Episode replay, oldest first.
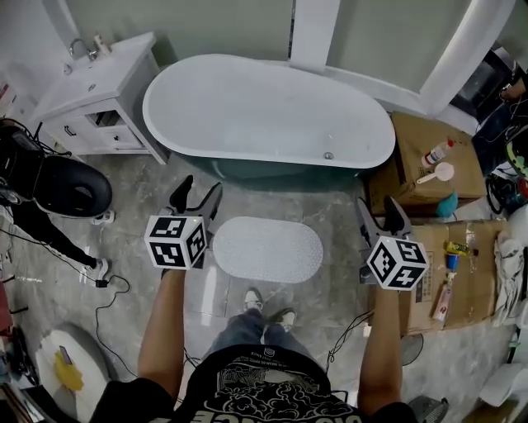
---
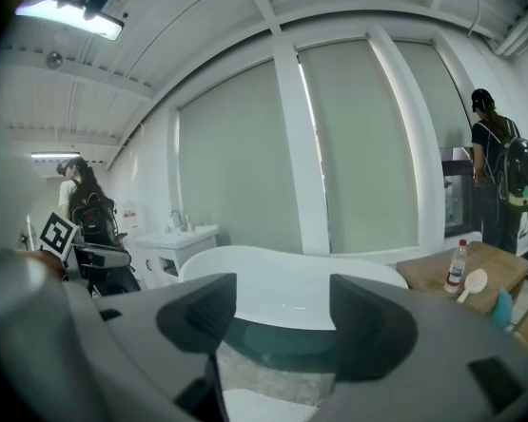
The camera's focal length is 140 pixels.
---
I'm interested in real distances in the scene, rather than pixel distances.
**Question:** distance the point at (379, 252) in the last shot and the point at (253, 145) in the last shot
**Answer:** 1.48m.

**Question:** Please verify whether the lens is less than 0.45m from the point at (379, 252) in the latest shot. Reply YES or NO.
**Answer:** NO.

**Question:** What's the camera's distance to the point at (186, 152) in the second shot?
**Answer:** 1.71m.

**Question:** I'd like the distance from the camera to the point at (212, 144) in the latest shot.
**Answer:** 1.51m.

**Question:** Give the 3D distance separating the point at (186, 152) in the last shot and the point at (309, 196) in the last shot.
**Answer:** 1.65m.

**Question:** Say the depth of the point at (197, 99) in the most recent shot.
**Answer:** 1.56m.

